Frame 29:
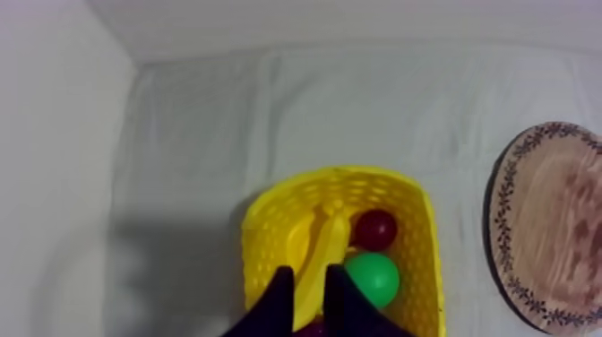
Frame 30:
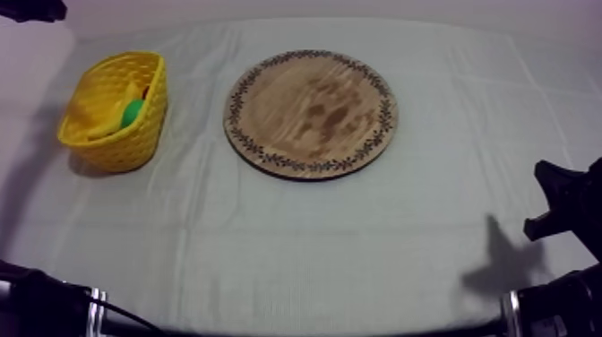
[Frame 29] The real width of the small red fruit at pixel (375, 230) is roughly 5 centimetres.
